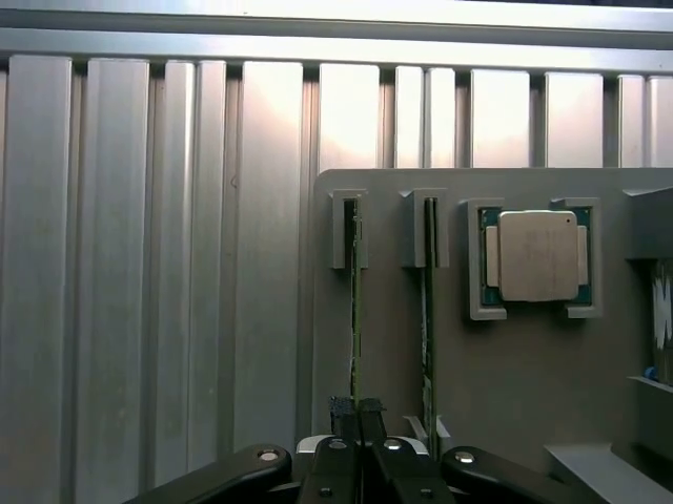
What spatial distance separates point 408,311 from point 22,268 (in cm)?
19.6

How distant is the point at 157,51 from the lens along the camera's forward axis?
0.212 meters

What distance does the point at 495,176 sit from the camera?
209 millimetres

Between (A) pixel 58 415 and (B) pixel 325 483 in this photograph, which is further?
(A) pixel 58 415

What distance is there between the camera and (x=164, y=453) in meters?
0.209

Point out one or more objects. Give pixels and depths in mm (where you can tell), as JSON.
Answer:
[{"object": "square silver processor", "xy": [538, 255], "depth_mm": 193}, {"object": "holder", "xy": [504, 399], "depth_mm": 205}, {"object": "ribbed metal table", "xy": [158, 315], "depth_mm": 210}, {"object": "ram", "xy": [355, 305]}]

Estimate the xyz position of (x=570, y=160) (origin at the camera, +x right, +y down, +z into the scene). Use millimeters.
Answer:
(124, -51, 216)

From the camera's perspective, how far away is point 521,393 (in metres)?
0.206

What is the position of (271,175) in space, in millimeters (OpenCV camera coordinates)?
(-33, -42, 213)

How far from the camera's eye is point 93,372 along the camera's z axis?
8.19 inches

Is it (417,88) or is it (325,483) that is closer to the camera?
(325,483)

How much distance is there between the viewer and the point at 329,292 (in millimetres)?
208

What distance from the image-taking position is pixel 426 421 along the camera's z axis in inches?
7.67

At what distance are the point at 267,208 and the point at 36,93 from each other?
0.435 feet

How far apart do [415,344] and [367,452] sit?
10.8cm

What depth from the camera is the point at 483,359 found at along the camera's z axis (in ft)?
0.672

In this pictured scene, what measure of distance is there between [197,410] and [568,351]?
0.624 ft
